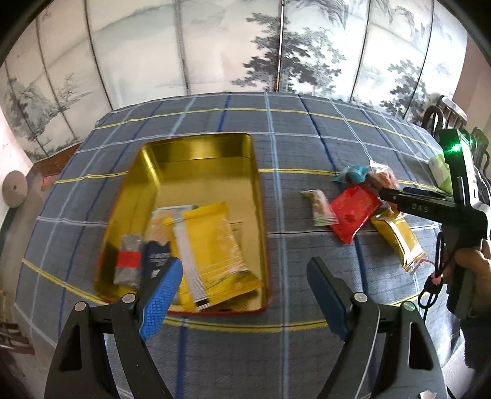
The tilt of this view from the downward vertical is 38 deg.
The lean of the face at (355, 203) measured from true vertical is 89 deg.
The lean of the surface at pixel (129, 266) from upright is 86 deg.
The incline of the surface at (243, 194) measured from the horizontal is 1 deg.
